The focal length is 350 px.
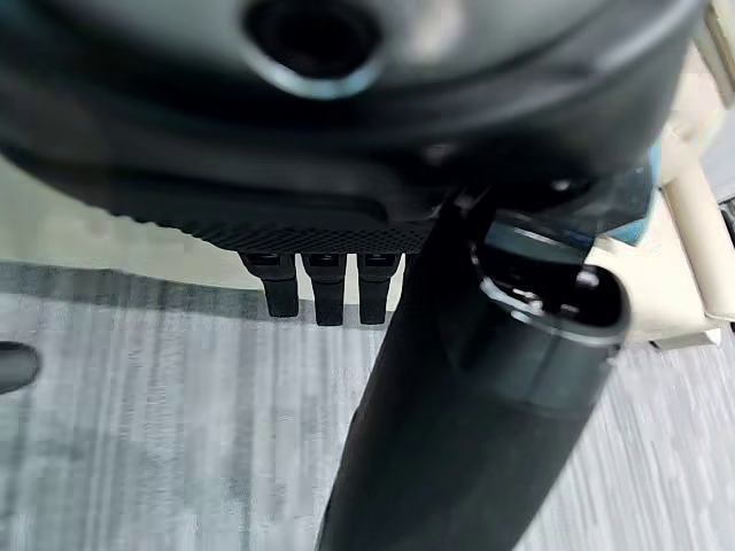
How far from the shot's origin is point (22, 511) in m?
0.48

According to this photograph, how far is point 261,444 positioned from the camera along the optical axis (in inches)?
25.65

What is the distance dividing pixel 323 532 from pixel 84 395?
25.20 inches

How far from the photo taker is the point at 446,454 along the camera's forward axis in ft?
0.22

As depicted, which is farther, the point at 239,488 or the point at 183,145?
the point at 239,488

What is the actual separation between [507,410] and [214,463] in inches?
27.35

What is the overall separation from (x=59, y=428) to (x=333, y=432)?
1.457 ft

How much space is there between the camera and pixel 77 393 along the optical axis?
54.1 centimetres

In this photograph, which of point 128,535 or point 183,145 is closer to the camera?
point 183,145

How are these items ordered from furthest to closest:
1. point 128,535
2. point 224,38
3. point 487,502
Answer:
point 128,535 > point 487,502 > point 224,38

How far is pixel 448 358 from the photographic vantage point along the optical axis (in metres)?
0.06

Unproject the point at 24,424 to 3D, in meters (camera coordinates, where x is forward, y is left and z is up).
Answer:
(0.501, 0.527, -0.199)

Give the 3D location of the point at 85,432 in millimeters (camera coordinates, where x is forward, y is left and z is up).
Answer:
(536, 463, -222)

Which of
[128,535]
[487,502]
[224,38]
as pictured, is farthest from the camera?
[128,535]

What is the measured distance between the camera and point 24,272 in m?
0.54

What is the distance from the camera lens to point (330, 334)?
29.72 inches

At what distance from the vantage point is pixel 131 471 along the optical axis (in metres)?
0.55

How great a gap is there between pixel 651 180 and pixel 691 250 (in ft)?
4.17

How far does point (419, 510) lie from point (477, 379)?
0.109 feet

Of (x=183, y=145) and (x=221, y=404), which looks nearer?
(x=183, y=145)

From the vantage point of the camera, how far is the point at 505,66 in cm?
4.3

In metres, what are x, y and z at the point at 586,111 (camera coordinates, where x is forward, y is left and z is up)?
(0.047, -0.027, 0.024)

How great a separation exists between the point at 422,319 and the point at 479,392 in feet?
0.06
